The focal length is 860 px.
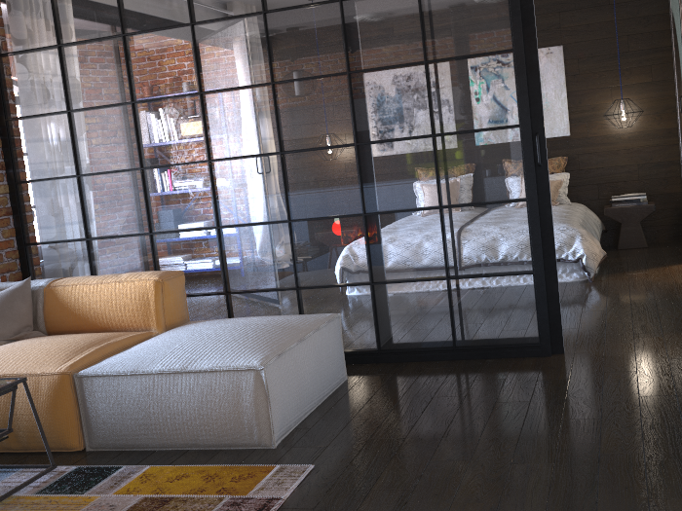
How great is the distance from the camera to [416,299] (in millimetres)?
4593

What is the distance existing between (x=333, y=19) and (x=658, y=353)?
2372 mm

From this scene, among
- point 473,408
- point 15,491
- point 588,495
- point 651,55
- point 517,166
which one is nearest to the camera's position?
point 588,495

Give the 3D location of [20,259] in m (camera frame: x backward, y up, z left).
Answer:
(-5.30, -0.02, 1.93)

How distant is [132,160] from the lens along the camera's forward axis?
4.99 m

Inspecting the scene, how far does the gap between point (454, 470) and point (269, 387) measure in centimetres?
86

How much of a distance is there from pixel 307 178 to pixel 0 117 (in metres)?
1.95

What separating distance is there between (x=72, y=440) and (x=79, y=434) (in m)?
0.04

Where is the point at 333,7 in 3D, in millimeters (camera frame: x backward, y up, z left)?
(-4504, 1298, 38)

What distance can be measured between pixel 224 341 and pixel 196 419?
39cm

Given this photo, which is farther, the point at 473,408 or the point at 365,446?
the point at 473,408

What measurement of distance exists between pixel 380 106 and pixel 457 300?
3.59 feet

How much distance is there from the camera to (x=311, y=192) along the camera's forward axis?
15.4ft

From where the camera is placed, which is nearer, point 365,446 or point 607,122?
point 365,446

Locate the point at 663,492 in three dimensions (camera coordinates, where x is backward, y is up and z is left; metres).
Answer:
(-2.63, -0.73, -0.99)

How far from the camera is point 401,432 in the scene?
138 inches

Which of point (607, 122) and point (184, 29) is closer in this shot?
point (184, 29)

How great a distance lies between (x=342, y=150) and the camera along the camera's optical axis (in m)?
4.60

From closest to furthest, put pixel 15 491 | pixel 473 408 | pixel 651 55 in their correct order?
pixel 15 491, pixel 473 408, pixel 651 55

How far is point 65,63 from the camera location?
5030 mm

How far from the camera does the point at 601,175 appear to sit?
8.24 metres

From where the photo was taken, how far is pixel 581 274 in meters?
6.53

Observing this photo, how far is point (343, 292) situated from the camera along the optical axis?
4715 mm
